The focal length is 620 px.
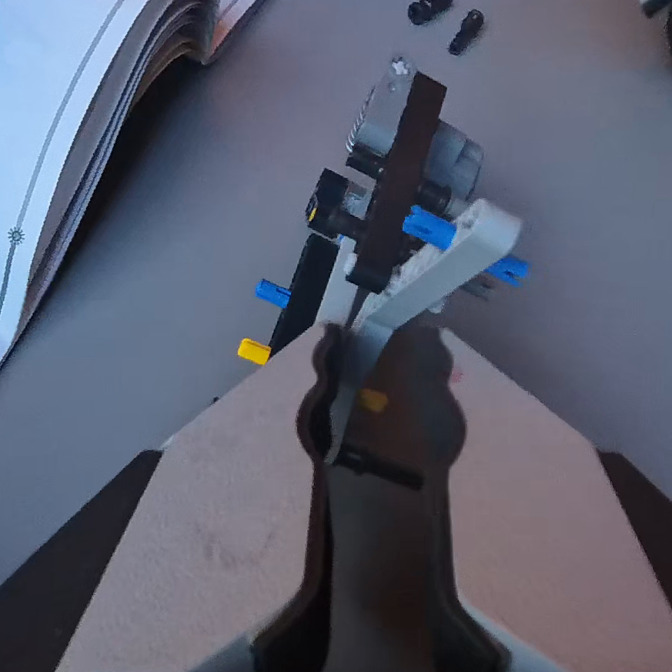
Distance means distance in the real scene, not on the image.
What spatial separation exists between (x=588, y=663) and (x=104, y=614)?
5.4 centimetres

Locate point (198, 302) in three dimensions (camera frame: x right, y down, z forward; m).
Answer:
(-0.037, -0.008, 0.178)

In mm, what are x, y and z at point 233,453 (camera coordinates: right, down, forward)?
(-15, 18, 94)

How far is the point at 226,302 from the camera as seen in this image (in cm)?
18.0

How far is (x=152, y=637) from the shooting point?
0.067 m

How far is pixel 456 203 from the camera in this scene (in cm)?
14.2

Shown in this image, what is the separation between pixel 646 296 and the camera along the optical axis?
8.88 inches

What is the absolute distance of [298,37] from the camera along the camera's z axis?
0.238 meters

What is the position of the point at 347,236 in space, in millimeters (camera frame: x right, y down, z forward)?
(3, -21, 137)

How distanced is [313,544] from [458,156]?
0.109 metres

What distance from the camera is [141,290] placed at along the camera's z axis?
175 mm

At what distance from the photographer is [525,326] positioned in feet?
0.669

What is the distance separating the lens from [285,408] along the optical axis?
0.342ft

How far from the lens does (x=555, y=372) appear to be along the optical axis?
0.650ft
